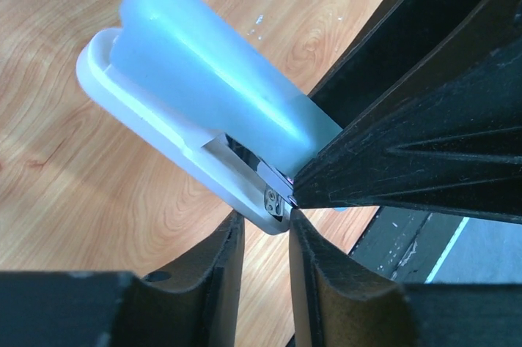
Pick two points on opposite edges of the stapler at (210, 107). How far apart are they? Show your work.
True size ≈ 4.4 cm
Opposite edges: (170, 159), (255, 50)
Apparent size = √((255 − 170)² + (159 − 50)²) = 138 px
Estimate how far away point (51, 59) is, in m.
0.192
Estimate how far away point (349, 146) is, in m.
0.091
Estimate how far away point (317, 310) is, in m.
0.067
